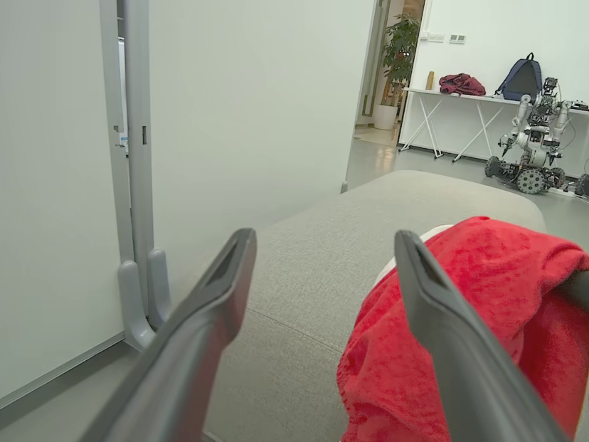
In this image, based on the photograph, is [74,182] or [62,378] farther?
[62,378]

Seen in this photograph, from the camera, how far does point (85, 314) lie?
66.0 centimetres

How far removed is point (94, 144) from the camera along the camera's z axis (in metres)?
0.594

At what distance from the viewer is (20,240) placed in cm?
53.6

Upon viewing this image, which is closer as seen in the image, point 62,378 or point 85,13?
point 85,13

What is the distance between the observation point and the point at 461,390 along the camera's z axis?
6.1 centimetres

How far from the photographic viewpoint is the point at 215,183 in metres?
0.854

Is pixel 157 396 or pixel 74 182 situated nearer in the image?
pixel 157 396

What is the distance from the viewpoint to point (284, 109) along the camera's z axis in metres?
1.001

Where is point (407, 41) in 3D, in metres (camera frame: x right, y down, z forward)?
(1.303, -2.068, 3.888)

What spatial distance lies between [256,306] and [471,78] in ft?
12.417

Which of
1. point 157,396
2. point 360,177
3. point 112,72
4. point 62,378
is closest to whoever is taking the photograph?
point 157,396

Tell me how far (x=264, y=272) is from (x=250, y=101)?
534 mm

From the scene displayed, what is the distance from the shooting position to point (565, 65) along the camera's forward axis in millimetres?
2916

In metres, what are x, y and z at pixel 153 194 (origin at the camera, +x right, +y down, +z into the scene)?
(-0.284, -0.054, 0.717)

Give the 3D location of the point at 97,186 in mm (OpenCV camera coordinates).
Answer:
(-341, -61, 617)

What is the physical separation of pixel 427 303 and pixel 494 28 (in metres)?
4.131

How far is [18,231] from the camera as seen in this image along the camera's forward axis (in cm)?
53.0

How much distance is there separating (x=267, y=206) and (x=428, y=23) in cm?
357.8

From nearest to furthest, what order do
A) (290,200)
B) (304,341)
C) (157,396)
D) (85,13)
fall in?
(157,396)
(304,341)
(85,13)
(290,200)

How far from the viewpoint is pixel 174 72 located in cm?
67.7

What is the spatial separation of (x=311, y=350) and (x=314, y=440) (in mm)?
100

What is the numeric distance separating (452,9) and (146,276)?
3.994m
